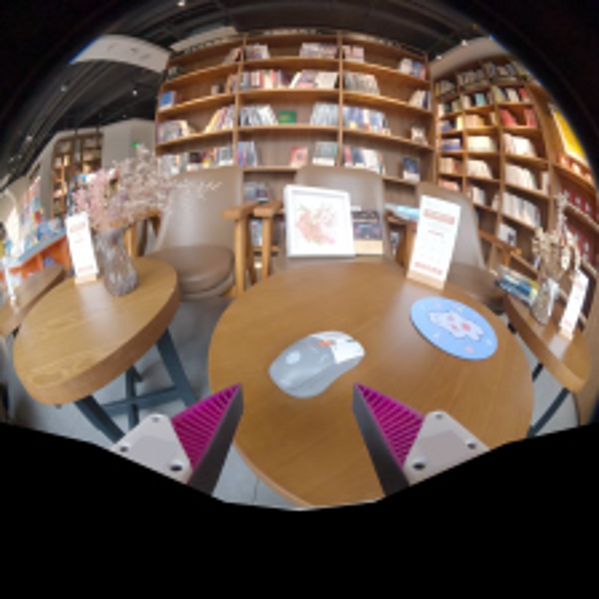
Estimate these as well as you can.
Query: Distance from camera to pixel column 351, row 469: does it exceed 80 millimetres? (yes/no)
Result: yes
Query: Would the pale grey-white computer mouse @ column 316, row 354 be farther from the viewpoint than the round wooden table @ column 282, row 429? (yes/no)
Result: yes
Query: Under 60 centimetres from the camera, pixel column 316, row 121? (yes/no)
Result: no
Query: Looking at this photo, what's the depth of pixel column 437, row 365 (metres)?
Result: about 0.294 metres
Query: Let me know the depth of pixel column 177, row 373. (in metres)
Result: about 0.639 metres
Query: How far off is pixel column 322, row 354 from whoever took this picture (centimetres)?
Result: about 26.8 centimetres
